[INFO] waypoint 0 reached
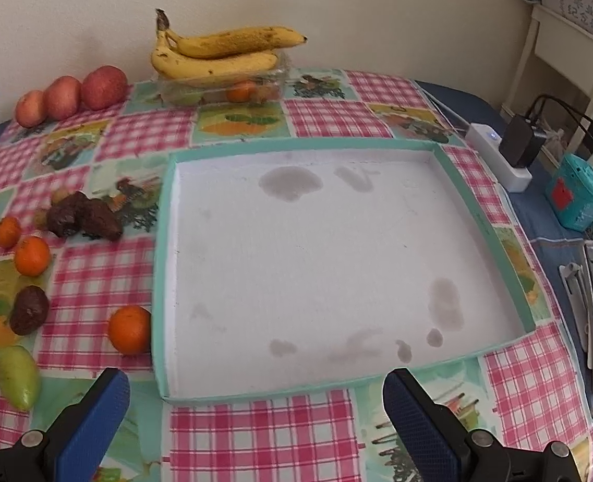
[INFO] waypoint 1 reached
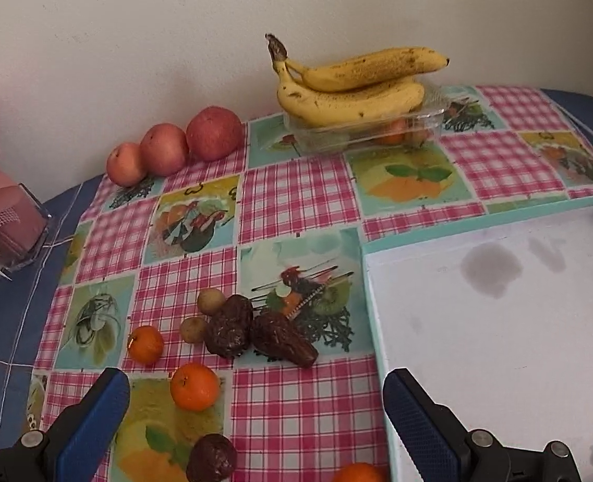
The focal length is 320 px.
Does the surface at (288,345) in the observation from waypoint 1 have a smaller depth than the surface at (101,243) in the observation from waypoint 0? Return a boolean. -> True
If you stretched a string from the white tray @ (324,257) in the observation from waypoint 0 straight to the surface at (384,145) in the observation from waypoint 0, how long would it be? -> 155 mm.
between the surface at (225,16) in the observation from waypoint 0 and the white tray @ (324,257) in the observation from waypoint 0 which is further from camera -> The surface at (225,16) in the observation from waypoint 0.
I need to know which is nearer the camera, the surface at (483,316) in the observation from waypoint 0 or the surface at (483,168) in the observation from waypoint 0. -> The surface at (483,316) in the observation from waypoint 0.
